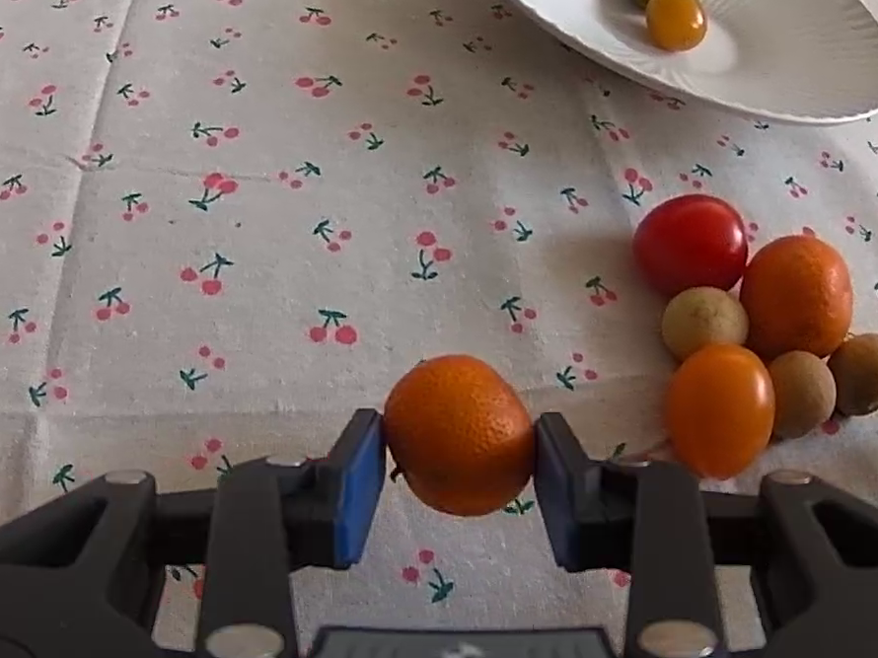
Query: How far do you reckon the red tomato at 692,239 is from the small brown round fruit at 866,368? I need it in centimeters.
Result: ~7.2 cm
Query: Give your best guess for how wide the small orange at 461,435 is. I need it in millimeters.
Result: ~27 mm
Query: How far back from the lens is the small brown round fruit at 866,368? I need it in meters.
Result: ~0.207 m
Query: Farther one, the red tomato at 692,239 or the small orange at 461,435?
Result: the red tomato
